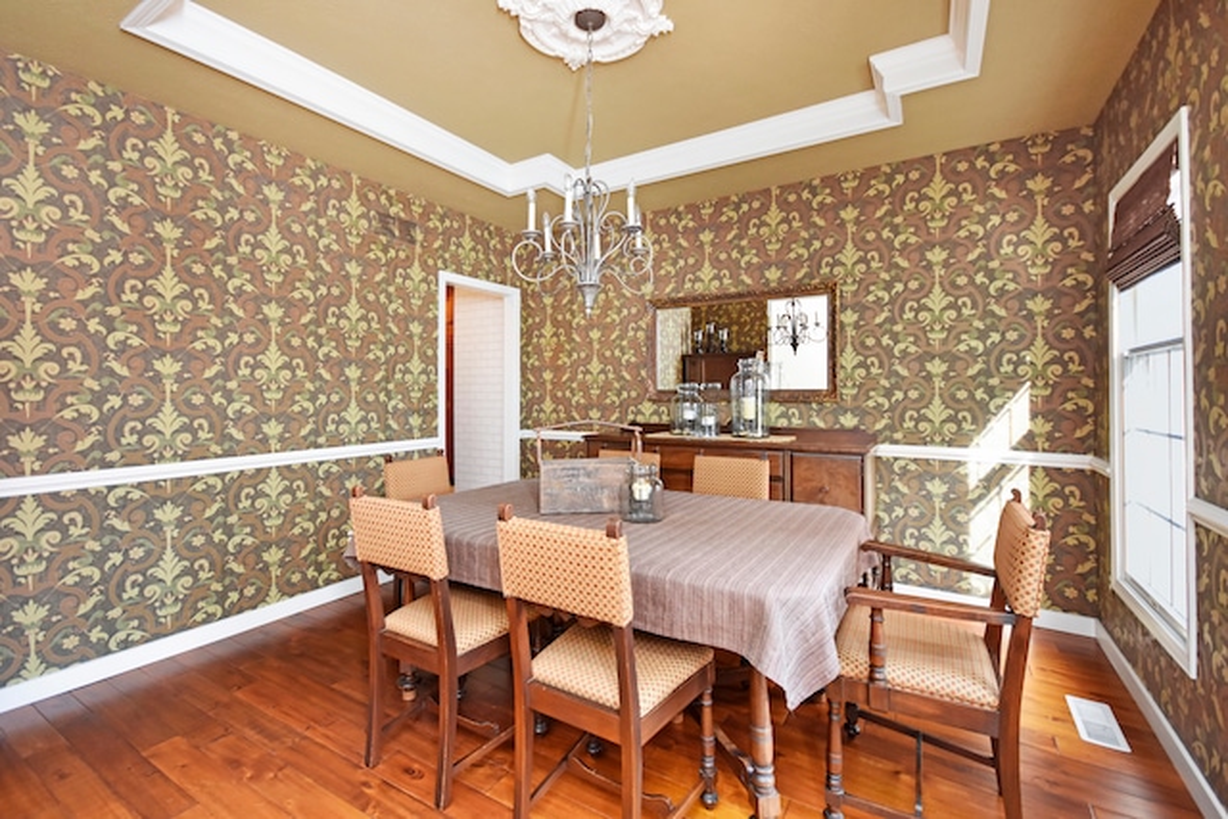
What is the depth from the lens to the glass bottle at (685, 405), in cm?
387.3
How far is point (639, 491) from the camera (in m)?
2.186
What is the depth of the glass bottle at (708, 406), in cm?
377.7
